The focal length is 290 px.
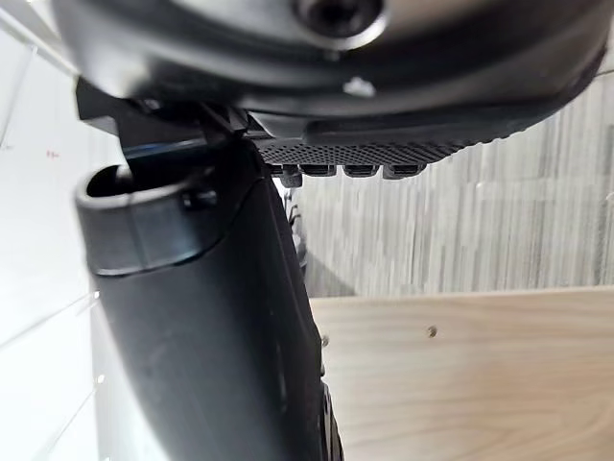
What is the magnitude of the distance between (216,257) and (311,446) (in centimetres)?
5.3

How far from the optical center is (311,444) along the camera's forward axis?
69 millimetres

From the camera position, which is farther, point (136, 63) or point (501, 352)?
point (501, 352)

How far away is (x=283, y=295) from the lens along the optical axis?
62 millimetres

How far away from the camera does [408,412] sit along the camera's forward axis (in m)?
0.248

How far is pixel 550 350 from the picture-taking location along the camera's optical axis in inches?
11.44

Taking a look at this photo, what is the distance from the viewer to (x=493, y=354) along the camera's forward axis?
27.3 cm

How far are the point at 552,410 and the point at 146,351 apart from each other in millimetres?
395

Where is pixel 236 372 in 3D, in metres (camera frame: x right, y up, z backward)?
(-0.014, -0.025, -0.053)

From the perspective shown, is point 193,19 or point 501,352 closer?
point 193,19

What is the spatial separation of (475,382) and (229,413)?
28.9cm

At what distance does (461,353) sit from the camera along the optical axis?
0.265 meters

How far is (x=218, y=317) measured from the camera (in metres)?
0.049

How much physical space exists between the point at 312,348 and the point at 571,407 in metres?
0.378

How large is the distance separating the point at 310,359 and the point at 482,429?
0.955ft

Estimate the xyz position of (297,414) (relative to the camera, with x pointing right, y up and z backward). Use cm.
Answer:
(-0.3, -3.9, -6.4)

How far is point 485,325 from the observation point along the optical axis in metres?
0.272

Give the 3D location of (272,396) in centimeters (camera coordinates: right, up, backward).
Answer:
(-0.8, -3.2, -5.8)

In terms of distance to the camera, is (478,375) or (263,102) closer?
(263,102)

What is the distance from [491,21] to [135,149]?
5.6 cm

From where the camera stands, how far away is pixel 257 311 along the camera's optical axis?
5.4cm
